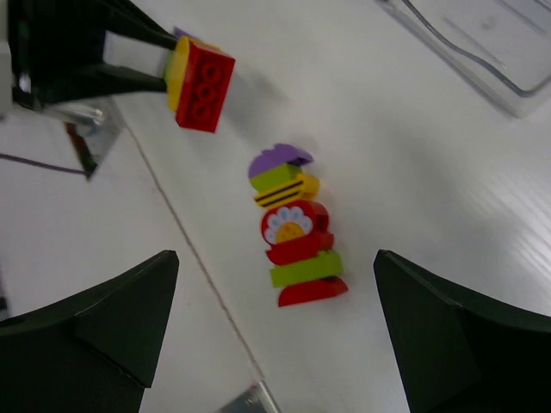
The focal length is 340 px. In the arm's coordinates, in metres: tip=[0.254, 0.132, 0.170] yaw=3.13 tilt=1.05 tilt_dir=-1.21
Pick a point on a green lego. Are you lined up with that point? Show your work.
Green lego: pixel (325, 266)
Going straight down, the gripper lands at: (387, 249)
Offset right in the picture ≈ -0.047 m
Offset up in the picture ≈ -0.016 m
Picture right, in the arm's axes = (cos(yaw), sin(yaw)) = (cos(3.13), sin(3.13)) = (-1.000, 0.012)
Picture up, in the arm's axes = (-sin(yaw), cos(yaw)) = (-0.012, -1.000)
Move = offset right × picture right + offset up × picture up = -0.047 × (-1.000, 0.012) + (-0.016) × (-0.012, -1.000) = (0.047, 0.015) m
Target = tip + move = (0.254, 0.132) + (0.047, 0.015) = (0.301, 0.147) m
Distance to move = √(0.047² + 0.015²) = 0.049 m
Lined up (within 0.02 m)? 0.049 ≥ 0.02, so no
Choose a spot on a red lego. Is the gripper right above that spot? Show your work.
Red lego: pixel (209, 70)
Going straight down, the gripper lands at: (387, 249)
Offset right in the picture ≈ -0.098 m
Offset up in the picture ≈ 0.139 m
Picture right, in the arm's axes = (cos(yaw), sin(yaw)) = (cos(3.13), sin(3.13)) = (-1.000, 0.012)
Picture up, in the arm's axes = (-sin(yaw), cos(yaw)) = (-0.012, -1.000)
Move = offset right × picture right + offset up × picture up = -0.098 × (-1.000, 0.012) + 0.139 × (-0.012, -1.000) = (0.096, -0.140) m
Target = tip + move = (0.254, 0.132) + (0.096, -0.140) = (0.350, -0.008) m
Distance to move = √(0.096² + (-0.140)²) = 0.170 m
Lined up (within 0.02 m)? 0.170 ≥ 0.02, so no
